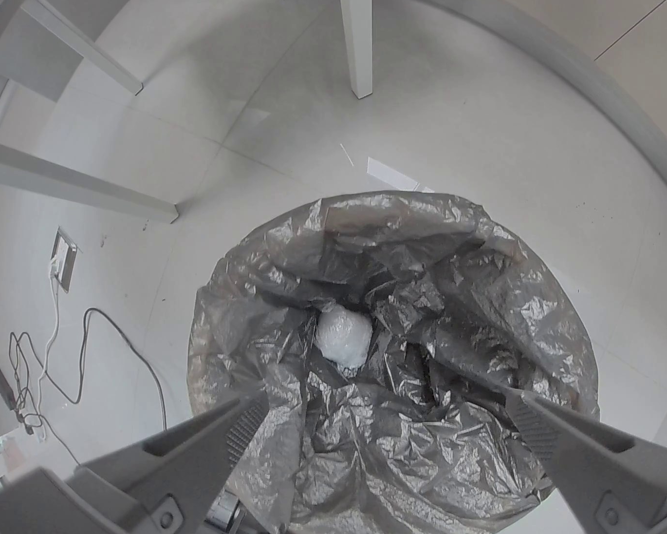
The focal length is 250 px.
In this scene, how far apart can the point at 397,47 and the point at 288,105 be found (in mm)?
216

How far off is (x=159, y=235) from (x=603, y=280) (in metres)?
0.800

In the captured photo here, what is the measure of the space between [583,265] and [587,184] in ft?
0.496

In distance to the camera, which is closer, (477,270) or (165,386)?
(477,270)

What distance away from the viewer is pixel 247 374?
0.414 feet

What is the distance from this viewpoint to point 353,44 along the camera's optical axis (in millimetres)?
240

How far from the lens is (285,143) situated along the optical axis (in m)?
0.371

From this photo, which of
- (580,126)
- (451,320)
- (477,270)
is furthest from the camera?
(580,126)

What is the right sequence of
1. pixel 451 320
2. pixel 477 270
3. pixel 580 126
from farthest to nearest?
1. pixel 580 126
2. pixel 451 320
3. pixel 477 270

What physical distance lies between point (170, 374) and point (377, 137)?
52.9cm

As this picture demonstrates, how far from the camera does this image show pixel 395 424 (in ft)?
0.462

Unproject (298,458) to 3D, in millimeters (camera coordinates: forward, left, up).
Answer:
(125, 24, -108)

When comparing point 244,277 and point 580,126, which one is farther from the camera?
point 580,126

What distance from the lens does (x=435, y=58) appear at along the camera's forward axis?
0.336m

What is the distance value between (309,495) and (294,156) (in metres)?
0.392

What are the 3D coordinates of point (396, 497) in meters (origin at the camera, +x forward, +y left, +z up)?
(0.118, -0.032, -0.142)

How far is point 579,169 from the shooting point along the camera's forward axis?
0.985 feet

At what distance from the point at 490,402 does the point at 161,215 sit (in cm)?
46.9

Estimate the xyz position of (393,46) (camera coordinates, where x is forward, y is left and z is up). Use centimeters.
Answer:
(34.6, -8.8, 38.6)

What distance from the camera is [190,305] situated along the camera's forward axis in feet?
1.294

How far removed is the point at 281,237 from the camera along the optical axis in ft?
0.362

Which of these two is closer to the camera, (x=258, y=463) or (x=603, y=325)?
(x=258, y=463)

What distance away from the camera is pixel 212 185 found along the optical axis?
0.389 metres
